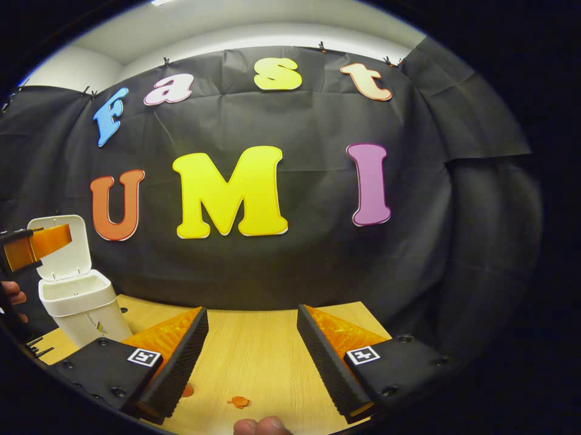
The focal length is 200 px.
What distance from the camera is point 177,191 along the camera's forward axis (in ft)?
1.795

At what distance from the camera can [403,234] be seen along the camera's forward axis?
632 mm

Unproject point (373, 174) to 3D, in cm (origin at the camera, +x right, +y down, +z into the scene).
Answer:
(28.1, -16.1, 59.2)

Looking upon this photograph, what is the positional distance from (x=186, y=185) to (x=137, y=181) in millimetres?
207

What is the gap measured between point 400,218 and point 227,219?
596 mm

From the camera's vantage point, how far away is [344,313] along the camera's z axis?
62.7 centimetres

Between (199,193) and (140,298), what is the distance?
1.963 ft

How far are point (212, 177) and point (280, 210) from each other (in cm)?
24.1

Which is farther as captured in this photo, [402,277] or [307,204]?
[402,277]

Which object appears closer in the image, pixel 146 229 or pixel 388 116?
pixel 146 229

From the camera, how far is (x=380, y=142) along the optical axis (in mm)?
605

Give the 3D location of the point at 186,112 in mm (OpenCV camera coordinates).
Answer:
(-358, -452, 536)

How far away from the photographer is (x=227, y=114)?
55.7cm

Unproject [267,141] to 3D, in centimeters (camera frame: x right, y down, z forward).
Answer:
(-6.5, -27.7, 57.0)

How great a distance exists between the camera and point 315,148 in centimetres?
58.5

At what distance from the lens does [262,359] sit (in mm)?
385

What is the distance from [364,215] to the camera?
0.600 meters

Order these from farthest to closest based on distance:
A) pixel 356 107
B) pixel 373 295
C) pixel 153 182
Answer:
1. pixel 373 295
2. pixel 356 107
3. pixel 153 182

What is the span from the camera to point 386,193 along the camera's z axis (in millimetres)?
606

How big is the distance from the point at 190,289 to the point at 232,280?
0.560 ft

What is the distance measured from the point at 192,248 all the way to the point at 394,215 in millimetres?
702

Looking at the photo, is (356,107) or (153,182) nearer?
(153,182)

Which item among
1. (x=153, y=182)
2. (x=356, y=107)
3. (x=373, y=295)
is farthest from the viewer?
(x=373, y=295)
